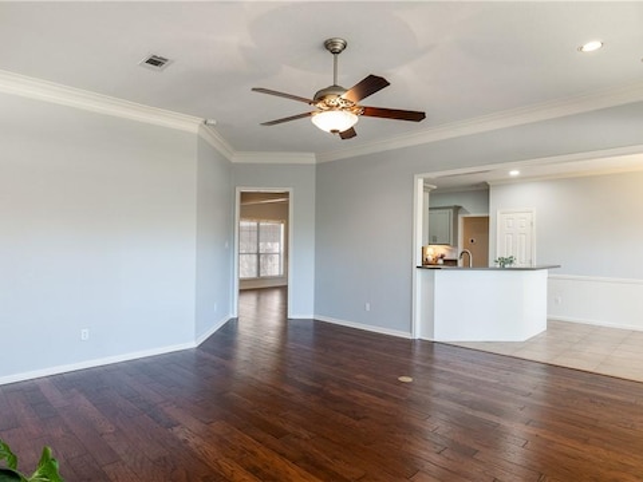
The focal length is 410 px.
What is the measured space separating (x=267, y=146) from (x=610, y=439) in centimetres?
525

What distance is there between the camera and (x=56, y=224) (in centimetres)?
402

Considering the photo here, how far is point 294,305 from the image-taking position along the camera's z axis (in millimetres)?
6824

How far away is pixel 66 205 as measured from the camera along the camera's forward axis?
407 centimetres

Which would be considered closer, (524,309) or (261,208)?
(524,309)

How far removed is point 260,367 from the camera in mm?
4215

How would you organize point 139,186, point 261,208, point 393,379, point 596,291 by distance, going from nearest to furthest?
1. point 393,379
2. point 139,186
3. point 596,291
4. point 261,208

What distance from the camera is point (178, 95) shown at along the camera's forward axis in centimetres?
415

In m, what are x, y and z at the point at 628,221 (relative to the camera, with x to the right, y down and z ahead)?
(4.94, -0.31, 6.37)

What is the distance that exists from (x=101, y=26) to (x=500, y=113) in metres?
3.89

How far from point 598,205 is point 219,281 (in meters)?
6.29

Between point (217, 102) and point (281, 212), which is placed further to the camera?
point (281, 212)

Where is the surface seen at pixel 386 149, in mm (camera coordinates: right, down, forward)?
(941, -1321, 5804)

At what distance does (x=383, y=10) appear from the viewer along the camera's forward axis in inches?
102

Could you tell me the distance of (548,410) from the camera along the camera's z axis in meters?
3.15

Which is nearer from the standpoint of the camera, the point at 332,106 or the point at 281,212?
the point at 332,106

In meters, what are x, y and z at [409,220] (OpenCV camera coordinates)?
(1.22, -0.29, 5.56)

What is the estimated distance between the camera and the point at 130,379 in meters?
3.86

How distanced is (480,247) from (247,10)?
8462 millimetres

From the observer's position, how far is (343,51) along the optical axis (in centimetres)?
312

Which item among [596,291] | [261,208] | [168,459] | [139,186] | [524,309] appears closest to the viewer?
[168,459]

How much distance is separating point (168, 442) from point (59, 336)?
2.10 metres

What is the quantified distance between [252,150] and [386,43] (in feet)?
12.5
